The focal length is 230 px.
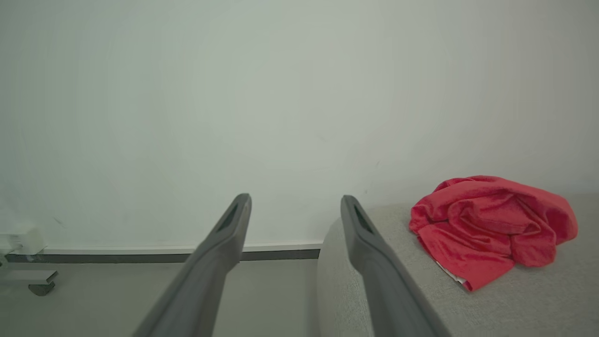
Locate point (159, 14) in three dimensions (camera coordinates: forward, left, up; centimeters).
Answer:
(51.1, 32.3, 40.0)

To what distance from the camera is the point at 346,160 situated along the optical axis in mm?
660

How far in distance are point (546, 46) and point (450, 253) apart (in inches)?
25.95

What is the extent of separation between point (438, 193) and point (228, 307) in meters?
0.616

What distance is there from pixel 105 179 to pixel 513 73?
117.8cm

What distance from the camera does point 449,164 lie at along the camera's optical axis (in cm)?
66.4

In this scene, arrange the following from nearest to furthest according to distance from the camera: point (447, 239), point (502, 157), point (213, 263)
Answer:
point (213, 263)
point (447, 239)
point (502, 157)

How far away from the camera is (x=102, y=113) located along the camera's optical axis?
0.601 meters

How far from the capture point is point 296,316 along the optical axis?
617mm

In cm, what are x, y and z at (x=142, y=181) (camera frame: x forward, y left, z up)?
(68.5, 47.6, 1.5)

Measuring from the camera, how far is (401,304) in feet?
0.197

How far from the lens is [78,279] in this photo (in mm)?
749

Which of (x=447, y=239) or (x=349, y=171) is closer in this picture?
(x=447, y=239)

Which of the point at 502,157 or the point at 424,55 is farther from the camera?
the point at 502,157

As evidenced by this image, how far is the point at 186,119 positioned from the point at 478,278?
2.241 ft

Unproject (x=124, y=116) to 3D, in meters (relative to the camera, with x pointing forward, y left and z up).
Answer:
(0.605, 0.473, 0.189)

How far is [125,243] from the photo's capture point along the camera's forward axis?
2.570 ft

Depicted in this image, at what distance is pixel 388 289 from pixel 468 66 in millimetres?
713

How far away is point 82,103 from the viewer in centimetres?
58.9

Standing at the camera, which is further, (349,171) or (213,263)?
(349,171)

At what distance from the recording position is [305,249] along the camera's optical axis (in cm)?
78.0

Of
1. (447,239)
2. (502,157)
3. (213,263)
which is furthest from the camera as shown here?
(502,157)

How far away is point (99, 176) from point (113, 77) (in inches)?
11.92
